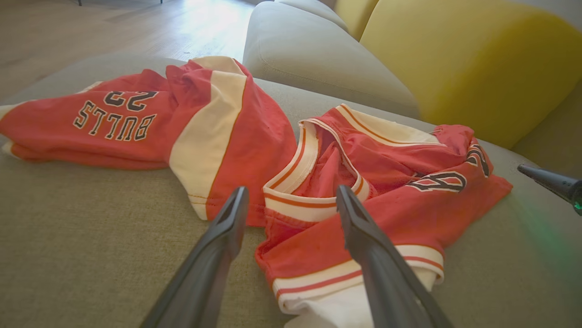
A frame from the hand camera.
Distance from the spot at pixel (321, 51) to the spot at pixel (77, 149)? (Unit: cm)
73.4cm
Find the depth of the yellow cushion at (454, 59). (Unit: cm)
67.0cm
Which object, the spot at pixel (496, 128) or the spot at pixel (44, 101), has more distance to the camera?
the spot at pixel (496, 128)
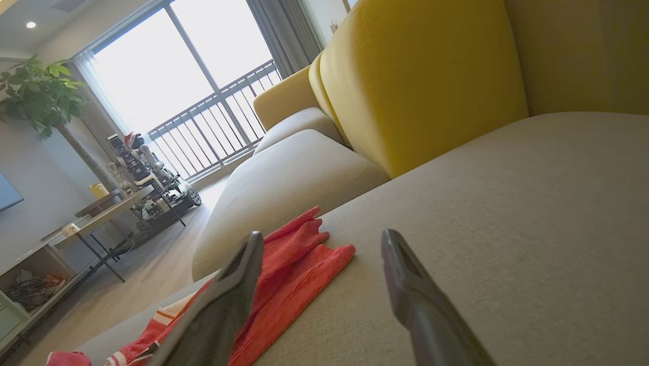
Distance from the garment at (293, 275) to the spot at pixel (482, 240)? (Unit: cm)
19.9cm
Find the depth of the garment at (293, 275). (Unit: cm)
32.9cm
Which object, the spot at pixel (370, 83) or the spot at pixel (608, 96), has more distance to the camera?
the spot at pixel (370, 83)
